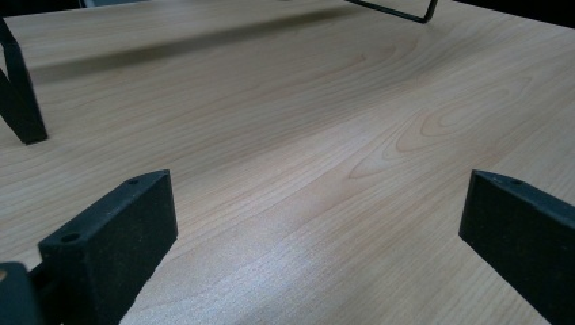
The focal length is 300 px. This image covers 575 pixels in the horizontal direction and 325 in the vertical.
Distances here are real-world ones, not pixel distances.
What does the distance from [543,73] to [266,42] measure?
15.37 inches

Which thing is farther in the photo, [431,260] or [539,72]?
[539,72]

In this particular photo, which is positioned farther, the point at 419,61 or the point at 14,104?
the point at 419,61

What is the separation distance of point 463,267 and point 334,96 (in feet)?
0.71

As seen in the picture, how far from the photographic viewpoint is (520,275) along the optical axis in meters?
0.07

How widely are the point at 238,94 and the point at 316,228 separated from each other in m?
0.19

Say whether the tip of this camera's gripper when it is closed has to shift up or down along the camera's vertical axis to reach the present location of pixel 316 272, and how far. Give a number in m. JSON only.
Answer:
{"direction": "down", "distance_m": 0.058}

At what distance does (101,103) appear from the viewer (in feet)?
0.99

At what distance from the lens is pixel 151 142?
0.850 ft

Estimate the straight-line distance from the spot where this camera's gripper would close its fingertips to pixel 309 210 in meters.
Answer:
0.10

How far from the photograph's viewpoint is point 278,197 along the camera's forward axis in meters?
0.22

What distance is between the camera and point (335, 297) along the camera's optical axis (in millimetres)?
164

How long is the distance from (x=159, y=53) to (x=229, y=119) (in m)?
0.19

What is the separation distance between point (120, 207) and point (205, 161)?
0.604ft

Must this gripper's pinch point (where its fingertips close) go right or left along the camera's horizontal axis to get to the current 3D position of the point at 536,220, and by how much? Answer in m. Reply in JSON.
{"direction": "right", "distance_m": 0.051}

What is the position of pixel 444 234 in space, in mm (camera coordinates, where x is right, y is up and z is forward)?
(106, -48, 198)

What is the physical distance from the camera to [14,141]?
252mm

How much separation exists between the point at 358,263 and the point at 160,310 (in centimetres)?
11.5

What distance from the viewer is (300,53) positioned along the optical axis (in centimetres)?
42.2

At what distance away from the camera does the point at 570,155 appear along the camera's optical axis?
10.51 inches

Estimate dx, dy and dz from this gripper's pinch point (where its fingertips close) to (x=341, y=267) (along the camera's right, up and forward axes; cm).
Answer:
(2.3, -5.6, 6.4)

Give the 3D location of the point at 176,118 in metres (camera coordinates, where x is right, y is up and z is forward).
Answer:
(-0.108, 0.044, 0.289)

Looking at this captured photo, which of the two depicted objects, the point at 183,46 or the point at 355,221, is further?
the point at 183,46

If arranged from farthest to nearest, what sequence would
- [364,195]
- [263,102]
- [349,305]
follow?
[263,102]
[364,195]
[349,305]

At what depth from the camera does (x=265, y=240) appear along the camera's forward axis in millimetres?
190

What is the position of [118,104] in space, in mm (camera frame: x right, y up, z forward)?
(-174, 60, 301)

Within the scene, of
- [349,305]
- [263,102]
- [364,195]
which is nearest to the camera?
[349,305]
